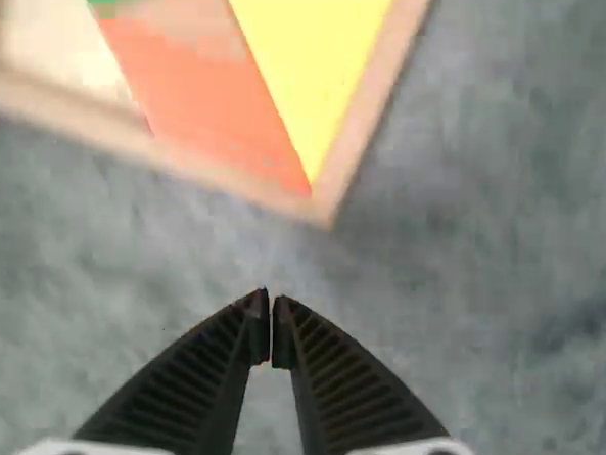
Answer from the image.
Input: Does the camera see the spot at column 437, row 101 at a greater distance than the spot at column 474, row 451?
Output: No
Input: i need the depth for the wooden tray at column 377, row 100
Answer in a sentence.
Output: It's about 15.1 cm away.
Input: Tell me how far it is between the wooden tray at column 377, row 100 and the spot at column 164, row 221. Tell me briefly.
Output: ~8.6 cm
